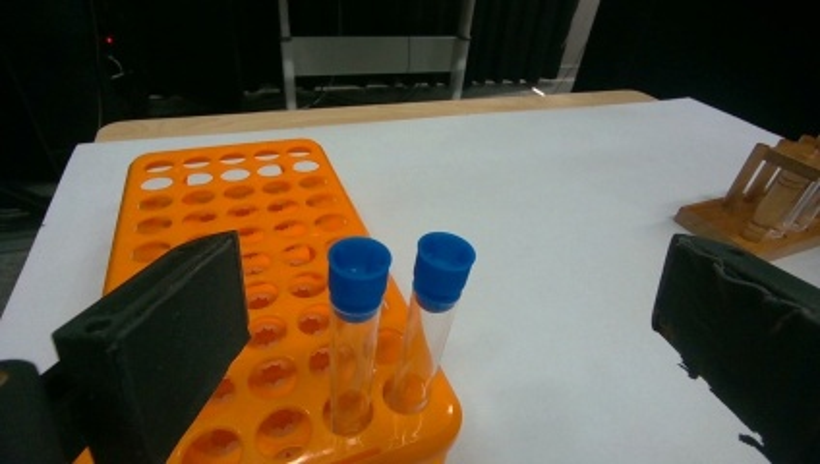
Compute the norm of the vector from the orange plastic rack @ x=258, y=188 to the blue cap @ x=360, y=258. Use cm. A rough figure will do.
Close to 17 cm.
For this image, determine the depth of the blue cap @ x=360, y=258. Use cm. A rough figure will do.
About 11 cm from the camera.
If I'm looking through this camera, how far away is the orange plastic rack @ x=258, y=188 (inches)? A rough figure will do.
Maybe 10 in.
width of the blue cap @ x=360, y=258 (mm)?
Best guess: 14 mm.
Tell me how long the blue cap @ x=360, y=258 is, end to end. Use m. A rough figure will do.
Roughly 0.02 m at its longest.
